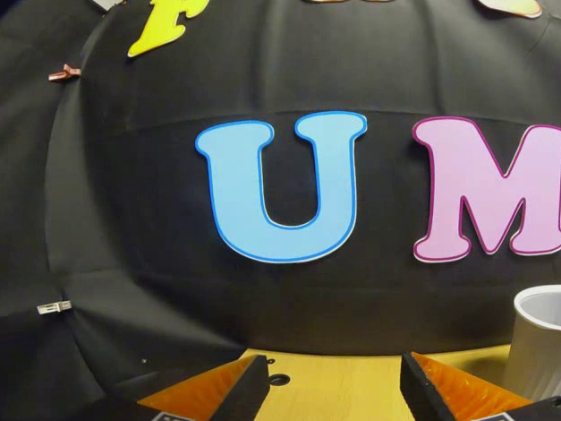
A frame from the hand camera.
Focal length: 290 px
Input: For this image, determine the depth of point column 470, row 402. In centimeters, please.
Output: It's about 6.5 cm away.
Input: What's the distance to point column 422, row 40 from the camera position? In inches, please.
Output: 15.5 in or so.
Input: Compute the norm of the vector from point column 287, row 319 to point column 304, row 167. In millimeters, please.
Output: My estimate is 369 mm.
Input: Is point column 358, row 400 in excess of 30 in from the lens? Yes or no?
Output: no
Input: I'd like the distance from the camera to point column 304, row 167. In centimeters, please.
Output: 50.0 cm from the camera.
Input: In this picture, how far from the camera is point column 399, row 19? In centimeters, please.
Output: The depth is 39.7 cm.
